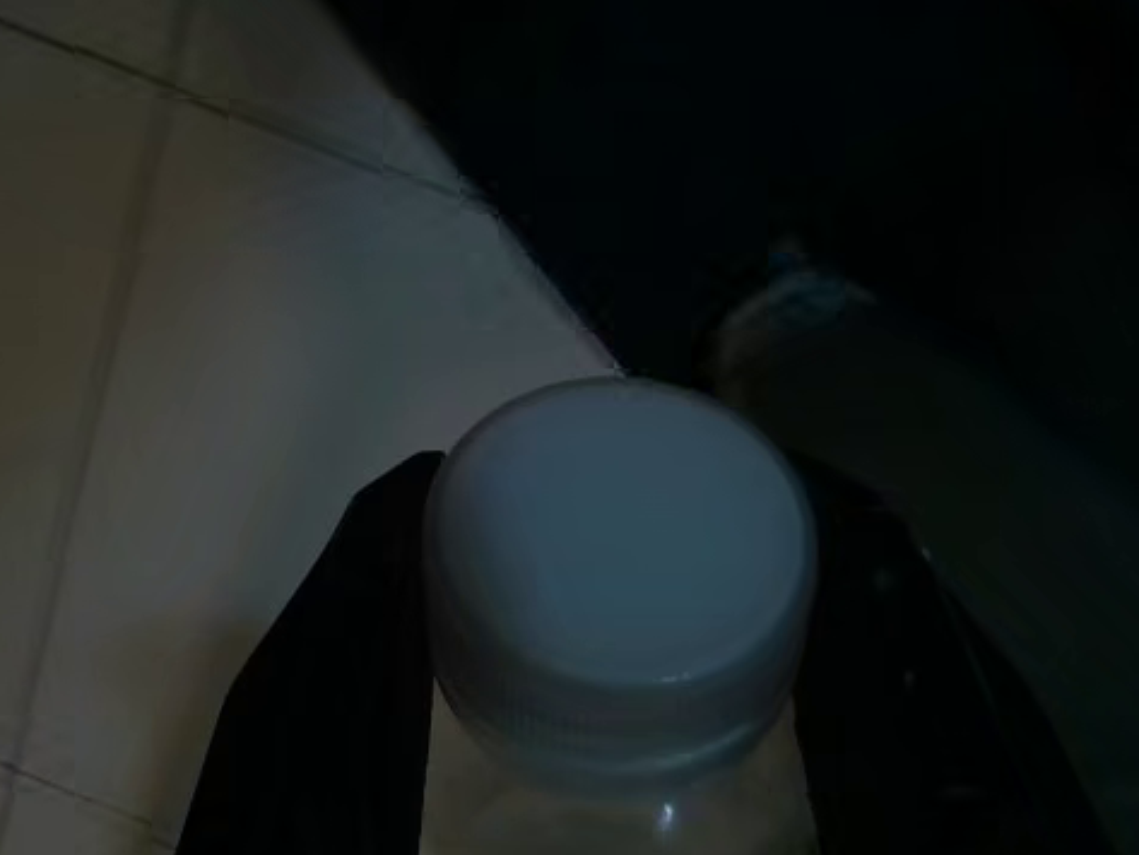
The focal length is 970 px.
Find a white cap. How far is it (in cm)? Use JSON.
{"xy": [620, 535], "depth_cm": 8.3}
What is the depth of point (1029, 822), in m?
0.06
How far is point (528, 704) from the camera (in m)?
0.08
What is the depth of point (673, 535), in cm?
8.3
